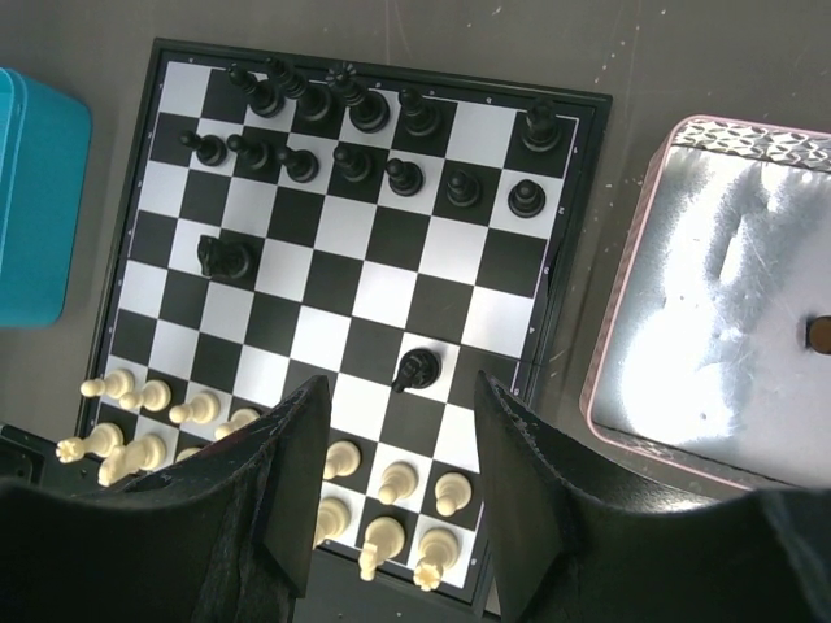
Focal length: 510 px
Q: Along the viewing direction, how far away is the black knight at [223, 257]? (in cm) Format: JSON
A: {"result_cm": 31.7}
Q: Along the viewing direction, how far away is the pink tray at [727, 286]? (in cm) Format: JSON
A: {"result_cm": 28.7}
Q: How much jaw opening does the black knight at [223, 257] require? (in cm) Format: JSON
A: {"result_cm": 2.6}
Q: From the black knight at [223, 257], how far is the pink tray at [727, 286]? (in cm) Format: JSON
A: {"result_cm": 29.9}
